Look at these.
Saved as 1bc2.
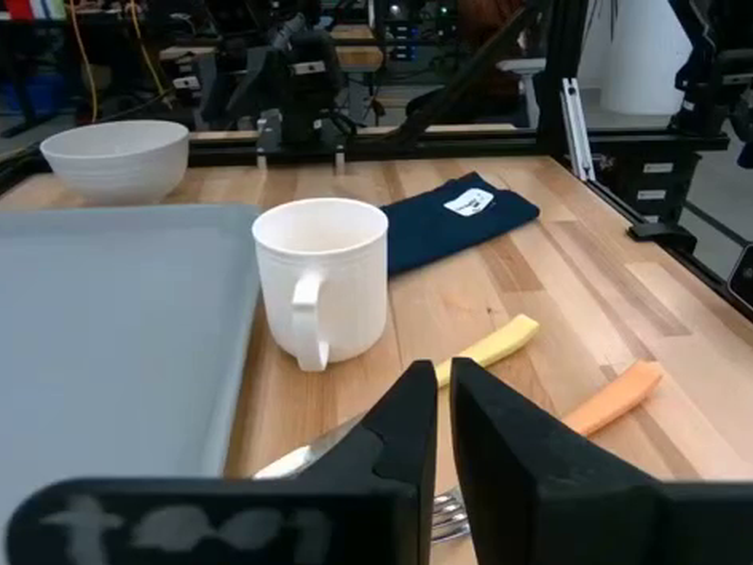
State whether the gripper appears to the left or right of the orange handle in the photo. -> left
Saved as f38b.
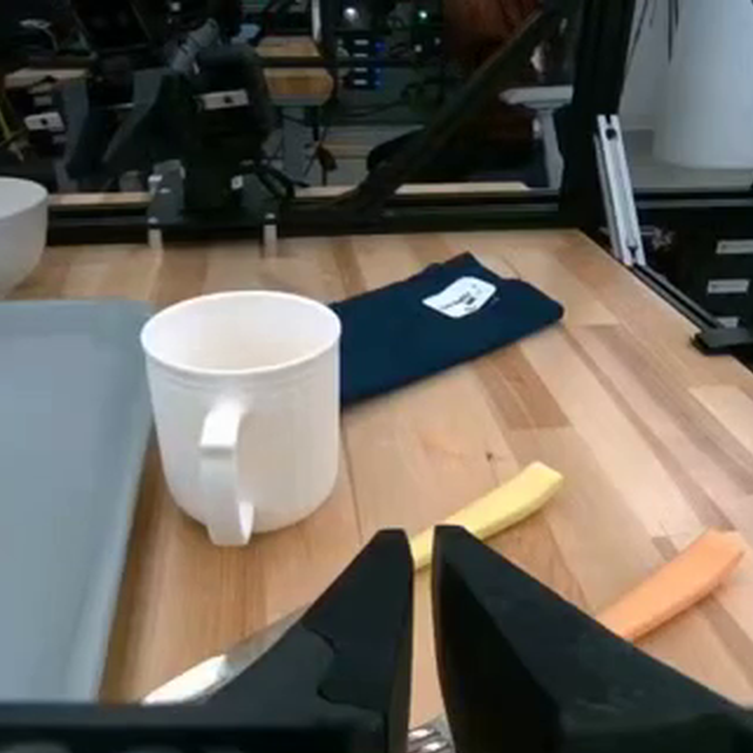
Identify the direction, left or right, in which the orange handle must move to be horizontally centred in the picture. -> left
